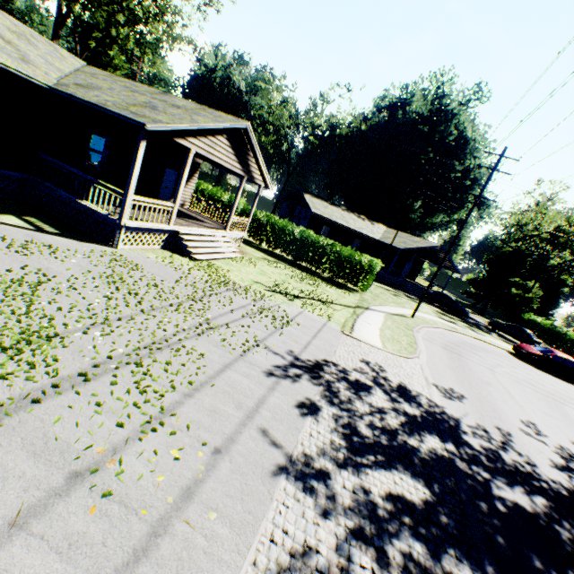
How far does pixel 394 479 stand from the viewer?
5262mm

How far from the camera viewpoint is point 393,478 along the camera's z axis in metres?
5.27

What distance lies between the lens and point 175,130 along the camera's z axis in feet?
35.3

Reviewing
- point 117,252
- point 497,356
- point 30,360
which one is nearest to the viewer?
point 30,360

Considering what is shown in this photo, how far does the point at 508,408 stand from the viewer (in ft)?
36.7

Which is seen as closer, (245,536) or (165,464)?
(245,536)

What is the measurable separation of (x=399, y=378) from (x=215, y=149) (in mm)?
12377

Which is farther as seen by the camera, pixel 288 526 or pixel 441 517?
pixel 441 517

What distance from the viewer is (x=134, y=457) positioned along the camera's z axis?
3887mm

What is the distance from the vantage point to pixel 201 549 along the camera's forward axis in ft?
10.6

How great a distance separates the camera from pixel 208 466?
13.7ft

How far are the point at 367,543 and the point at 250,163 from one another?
16807 mm

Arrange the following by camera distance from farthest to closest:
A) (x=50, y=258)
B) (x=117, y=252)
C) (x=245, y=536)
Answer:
1. (x=117, y=252)
2. (x=50, y=258)
3. (x=245, y=536)

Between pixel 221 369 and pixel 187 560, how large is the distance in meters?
3.55

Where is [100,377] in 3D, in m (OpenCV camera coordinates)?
(-3.19, 1.55, 4.93)

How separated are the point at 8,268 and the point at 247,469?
729cm

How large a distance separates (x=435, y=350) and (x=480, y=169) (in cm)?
5192

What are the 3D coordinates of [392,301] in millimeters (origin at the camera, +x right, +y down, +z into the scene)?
(8663, 1217, 23594)

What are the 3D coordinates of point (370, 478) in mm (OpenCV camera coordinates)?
(1486, 3393, 5086)

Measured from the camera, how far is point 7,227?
29.2 feet

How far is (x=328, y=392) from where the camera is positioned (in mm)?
7262

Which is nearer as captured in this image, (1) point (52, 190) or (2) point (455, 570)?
(2) point (455, 570)

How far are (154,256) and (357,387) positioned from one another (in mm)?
9103
